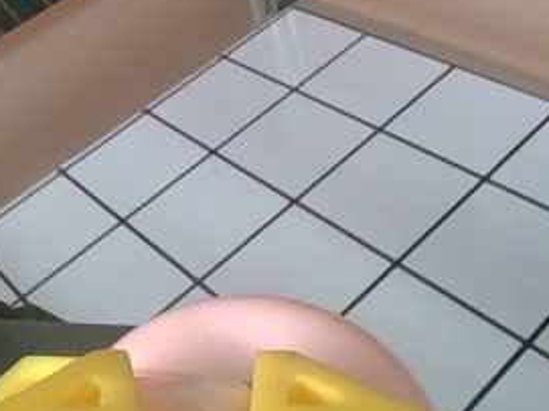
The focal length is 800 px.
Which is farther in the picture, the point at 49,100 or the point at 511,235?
the point at 49,100

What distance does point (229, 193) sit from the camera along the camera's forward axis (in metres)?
0.65

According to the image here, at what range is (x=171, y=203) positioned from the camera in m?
0.66

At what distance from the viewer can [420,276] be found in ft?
1.84

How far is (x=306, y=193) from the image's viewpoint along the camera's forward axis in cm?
63.5

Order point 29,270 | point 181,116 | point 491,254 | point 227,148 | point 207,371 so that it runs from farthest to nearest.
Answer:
1. point 181,116
2. point 227,148
3. point 29,270
4. point 491,254
5. point 207,371

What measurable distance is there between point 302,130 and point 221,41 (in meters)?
0.19

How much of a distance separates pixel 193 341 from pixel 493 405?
41.8cm

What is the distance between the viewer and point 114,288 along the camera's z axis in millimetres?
602

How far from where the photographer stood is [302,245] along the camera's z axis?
598mm

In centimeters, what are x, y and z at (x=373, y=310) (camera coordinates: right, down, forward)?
(6.3, 6.8, 54.8)

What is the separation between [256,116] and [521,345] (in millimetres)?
307

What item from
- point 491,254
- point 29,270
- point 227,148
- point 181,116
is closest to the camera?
point 491,254

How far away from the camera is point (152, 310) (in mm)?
582

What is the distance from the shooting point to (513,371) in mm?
502

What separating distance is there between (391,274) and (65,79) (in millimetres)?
374

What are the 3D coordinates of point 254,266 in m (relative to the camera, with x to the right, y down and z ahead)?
(-0.016, 0.043, 0.594)

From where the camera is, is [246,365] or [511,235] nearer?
[246,365]

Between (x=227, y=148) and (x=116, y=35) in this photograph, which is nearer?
(x=227, y=148)

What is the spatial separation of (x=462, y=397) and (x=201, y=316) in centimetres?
41.8

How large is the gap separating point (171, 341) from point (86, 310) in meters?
0.51

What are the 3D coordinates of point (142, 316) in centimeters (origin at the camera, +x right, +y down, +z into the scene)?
(-9.5, 7.9, 57.9)

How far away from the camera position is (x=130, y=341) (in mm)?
108
